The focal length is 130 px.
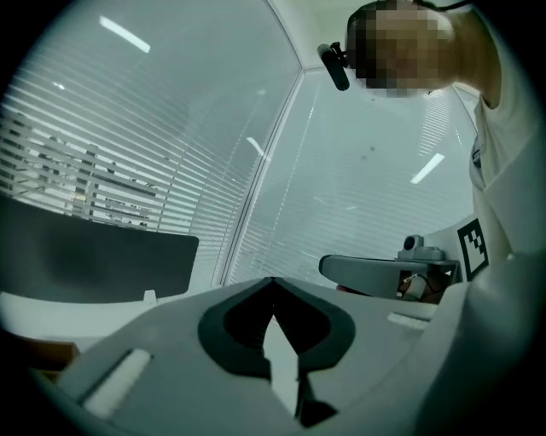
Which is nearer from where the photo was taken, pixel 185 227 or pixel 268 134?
pixel 185 227

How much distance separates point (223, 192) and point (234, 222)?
15.8 cm

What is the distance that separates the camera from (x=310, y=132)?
558 millimetres

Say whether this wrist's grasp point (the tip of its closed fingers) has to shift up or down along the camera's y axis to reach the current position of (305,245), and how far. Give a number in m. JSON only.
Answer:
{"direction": "down", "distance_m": 0.063}

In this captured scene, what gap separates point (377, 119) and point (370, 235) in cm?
52.5

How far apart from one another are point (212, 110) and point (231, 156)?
0.184 meters

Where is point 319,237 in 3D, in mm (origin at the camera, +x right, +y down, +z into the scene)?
(175, 80, 472)

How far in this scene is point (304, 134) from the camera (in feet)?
1.886

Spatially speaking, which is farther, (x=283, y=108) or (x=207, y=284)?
(x=283, y=108)

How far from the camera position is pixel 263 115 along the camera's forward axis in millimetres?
534

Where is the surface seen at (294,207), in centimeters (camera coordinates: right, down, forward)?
(8.9, -3.8, 53.8)

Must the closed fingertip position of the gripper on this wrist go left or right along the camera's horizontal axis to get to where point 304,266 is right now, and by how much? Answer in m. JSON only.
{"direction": "right", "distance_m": 0.114}

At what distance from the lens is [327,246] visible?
45.2 cm

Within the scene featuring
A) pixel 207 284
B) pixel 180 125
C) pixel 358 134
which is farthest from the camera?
pixel 207 284

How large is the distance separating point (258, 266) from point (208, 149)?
20.30 inches

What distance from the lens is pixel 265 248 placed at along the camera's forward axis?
1.855 ft

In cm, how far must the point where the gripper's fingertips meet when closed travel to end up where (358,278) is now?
6.7

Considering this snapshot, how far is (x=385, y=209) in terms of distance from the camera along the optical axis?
372 millimetres

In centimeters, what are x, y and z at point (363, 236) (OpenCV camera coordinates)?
(31.4, 7.1, 39.8)

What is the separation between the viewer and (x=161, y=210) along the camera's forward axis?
1.009 feet

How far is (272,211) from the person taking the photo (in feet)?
1.909

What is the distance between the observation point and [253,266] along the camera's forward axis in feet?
1.886

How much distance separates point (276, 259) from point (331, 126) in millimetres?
667

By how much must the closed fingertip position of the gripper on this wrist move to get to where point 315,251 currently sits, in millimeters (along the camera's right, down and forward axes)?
(150, 82, 359)

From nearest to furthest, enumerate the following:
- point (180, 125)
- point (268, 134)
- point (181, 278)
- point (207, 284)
point (180, 125) < point (181, 278) < point (207, 284) < point (268, 134)

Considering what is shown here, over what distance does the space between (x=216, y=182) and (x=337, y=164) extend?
486 mm

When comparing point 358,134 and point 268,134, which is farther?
point 268,134
